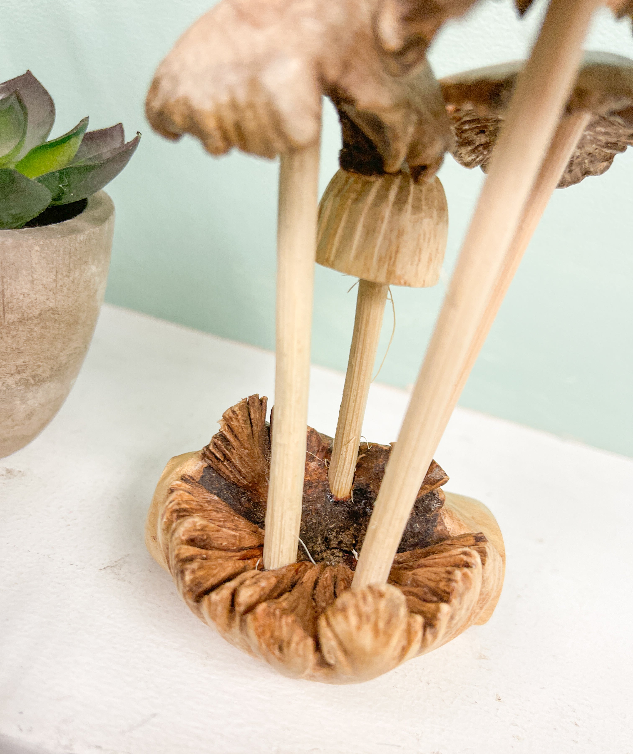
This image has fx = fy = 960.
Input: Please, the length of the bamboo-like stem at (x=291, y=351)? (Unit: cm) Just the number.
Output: 8.6
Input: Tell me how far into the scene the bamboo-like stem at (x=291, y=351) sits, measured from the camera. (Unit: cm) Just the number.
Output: 19.8
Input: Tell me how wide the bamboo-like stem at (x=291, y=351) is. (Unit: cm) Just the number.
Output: 0.7
